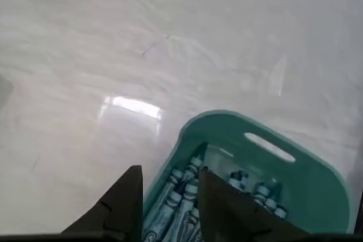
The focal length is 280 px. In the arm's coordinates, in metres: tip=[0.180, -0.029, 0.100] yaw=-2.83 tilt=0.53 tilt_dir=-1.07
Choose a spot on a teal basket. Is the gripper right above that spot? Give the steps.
Teal basket: pixel (263, 172)
Going straight down, the gripper lands at: (174, 180)
Error right in the image ≈ 0.064 m
Error up in the image ≈ 0.006 m
Image right, in the arm's axes = (cos(yaw), sin(yaw)) = (cos(-2.83), sin(-2.83)) = (-0.952, -0.307)
Image up, in the arm's axes = (-sin(yaw), cos(yaw)) = (0.307, -0.952)
Move = error right × image right + error up × image up = 0.064 × (-0.952, -0.307) + 0.006 × (0.307, -0.952) = (-0.059, -0.025) m
Target = tip + move = (0.180, -0.029) + (-0.059, -0.025) = (0.121, -0.054) m
Length of the move = √((-0.059)² + (-0.025)²) = 0.064 m
Lined up (within 0.02 m)? 0.064 ≥ 0.02, so no
